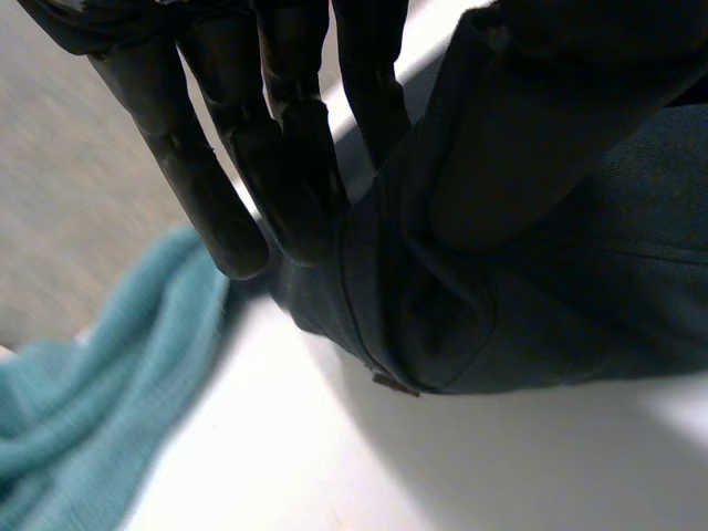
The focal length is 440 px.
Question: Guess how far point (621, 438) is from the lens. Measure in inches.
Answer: 5.5 in or so.

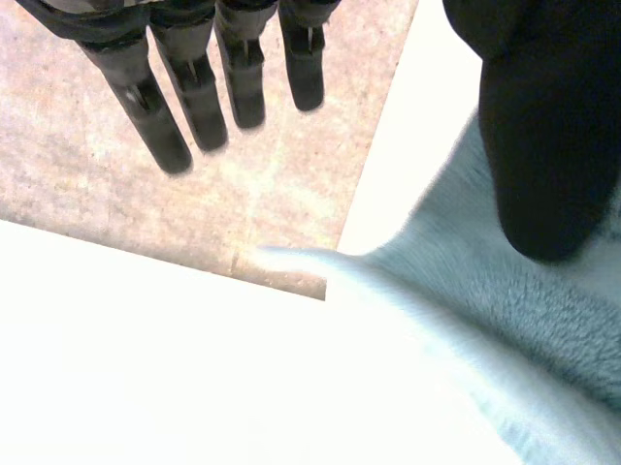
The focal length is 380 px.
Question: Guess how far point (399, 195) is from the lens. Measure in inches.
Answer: 13.5 in or so.

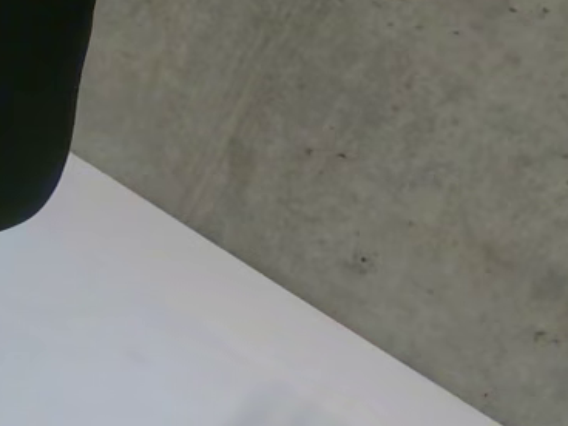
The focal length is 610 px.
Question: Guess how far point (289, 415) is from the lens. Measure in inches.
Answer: 19.7 in or so.

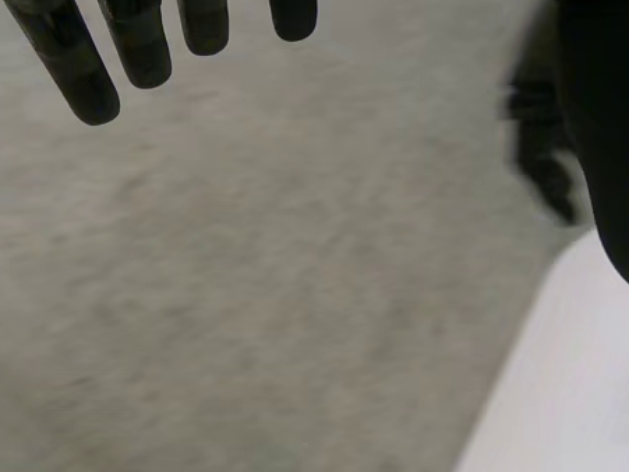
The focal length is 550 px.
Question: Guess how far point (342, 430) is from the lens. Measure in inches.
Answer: 26.3 in or so.

